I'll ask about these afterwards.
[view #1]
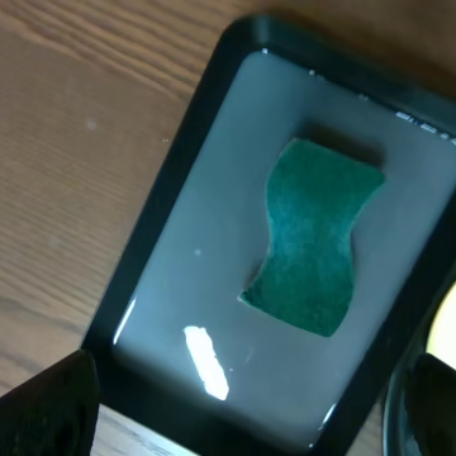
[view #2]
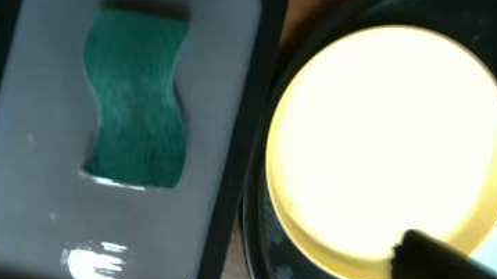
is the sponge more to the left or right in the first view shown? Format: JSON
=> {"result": "right"}
